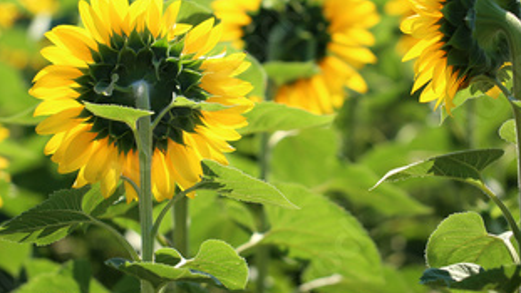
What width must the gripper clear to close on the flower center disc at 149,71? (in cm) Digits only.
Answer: 9.3
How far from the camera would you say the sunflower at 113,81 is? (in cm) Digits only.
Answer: 95.5
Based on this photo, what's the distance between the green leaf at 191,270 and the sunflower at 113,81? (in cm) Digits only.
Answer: 15.5
